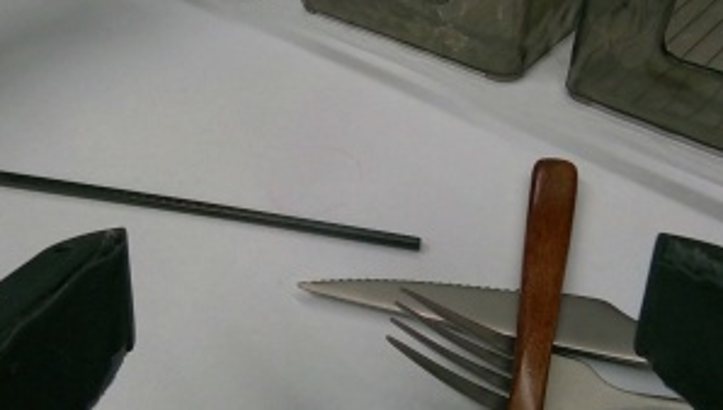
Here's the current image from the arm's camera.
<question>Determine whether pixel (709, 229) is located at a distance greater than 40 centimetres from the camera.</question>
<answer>nope</answer>
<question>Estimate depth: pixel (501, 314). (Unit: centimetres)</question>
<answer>16.4 centimetres</answer>
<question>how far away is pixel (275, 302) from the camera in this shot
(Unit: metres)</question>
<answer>0.178 metres</answer>
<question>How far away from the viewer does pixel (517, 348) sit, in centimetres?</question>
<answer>15.1 centimetres</answer>
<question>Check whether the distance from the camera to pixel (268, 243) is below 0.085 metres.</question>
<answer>nope</answer>
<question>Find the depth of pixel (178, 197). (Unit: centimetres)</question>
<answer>22.0 centimetres</answer>
